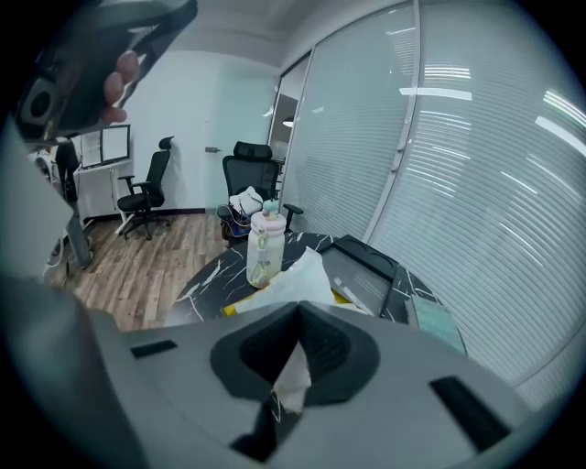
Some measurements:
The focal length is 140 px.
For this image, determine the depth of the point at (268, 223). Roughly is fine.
239 millimeters.
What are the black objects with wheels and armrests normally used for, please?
Sitting on
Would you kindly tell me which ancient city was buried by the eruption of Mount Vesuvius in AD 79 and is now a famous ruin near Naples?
Pompeii
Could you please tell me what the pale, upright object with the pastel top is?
A drink bottle
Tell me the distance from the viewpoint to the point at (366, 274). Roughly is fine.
331 millimeters.
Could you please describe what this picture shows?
A wide-angle gripper camera view of an office with a dark, white-veined round table holding several items, along with black chairs, a wooden floor and glass partitions with blinds.
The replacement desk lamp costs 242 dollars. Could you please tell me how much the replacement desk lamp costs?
242 dollars
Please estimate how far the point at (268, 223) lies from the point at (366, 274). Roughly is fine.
281 millimeters.
